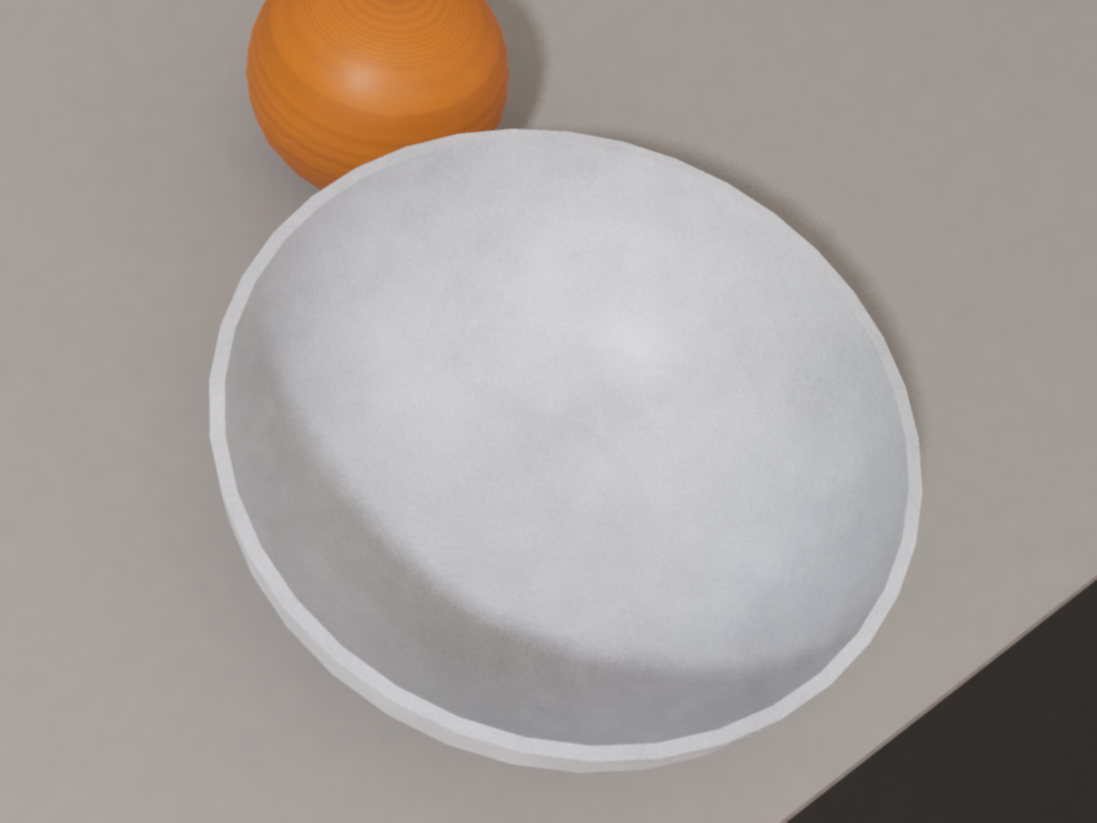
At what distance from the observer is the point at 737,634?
0.360 m

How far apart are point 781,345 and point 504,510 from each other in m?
0.077

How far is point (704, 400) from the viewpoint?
393mm

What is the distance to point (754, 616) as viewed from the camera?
36.2 centimetres

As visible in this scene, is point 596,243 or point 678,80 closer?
point 596,243

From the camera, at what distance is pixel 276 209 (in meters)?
0.414

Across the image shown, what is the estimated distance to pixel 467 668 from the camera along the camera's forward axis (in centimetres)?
35.3

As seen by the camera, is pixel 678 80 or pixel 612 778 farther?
pixel 678 80

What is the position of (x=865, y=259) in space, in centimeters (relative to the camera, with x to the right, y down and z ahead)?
(8.8, -4.2, 44.5)

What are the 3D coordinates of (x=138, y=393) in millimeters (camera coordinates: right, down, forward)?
(-97, -4, 378)

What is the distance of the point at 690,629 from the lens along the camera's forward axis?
366mm

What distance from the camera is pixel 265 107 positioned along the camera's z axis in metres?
0.387

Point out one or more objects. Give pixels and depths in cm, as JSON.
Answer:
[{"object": "bowl", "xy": [563, 450], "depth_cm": 38.9}]

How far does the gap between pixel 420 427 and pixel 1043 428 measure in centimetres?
16.8

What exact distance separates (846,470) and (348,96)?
5.66 inches

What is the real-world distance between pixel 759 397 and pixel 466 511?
0.076 m

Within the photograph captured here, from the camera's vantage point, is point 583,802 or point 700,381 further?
point 700,381

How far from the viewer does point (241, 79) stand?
1.422ft
